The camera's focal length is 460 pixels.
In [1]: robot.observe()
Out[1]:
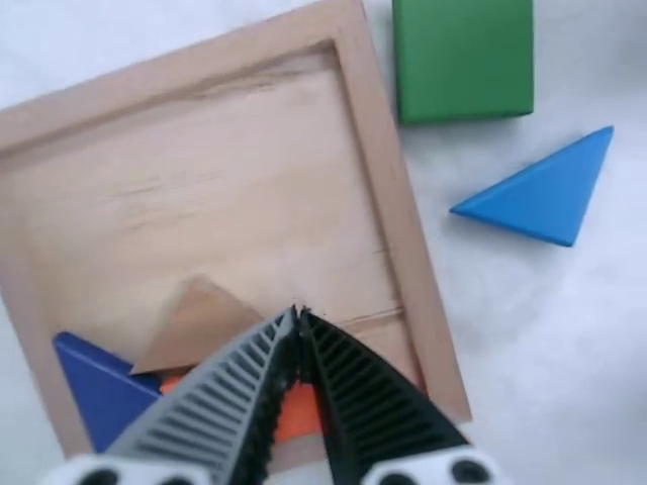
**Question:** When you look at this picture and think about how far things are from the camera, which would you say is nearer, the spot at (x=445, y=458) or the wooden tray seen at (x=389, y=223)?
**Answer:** That's the spot at (x=445, y=458).

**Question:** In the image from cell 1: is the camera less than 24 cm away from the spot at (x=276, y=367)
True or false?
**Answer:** true

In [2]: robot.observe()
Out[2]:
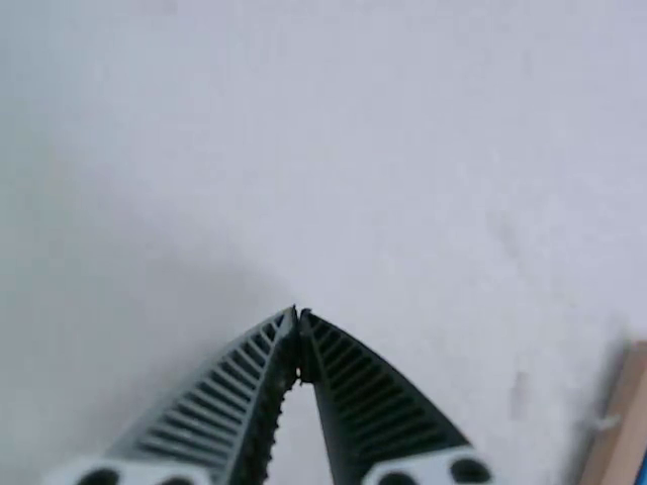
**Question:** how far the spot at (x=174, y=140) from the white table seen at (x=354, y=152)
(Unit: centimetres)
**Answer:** Roughly 5.8 cm in a straight line.

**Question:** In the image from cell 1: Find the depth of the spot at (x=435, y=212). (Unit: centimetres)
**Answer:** I'd say 12.1 cm.

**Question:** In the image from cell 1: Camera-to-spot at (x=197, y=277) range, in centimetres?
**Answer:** 12.5 cm from the camera.

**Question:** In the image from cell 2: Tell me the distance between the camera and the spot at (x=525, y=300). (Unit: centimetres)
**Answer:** The camera is 15.8 cm from the spot at (x=525, y=300).

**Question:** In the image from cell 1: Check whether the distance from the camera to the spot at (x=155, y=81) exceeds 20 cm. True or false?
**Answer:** false

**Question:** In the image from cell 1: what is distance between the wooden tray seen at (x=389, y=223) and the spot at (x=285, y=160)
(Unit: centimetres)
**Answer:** ~3.1 cm

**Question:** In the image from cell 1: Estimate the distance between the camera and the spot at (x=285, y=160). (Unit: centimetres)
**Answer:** 11.9 cm from the camera.

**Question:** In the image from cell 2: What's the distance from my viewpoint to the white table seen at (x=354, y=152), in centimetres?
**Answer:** Roughly 15.4 cm from the viewpoint.

